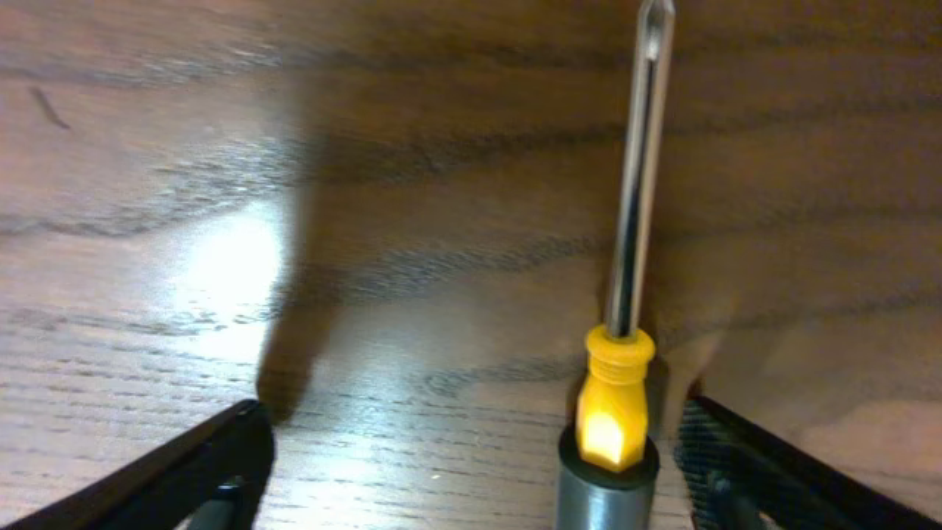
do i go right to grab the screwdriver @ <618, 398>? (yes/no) Yes
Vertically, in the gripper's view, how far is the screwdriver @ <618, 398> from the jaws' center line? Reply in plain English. To line the gripper up with the screwdriver @ <618, 398> in its own frame, it must move 0.7 inches up.
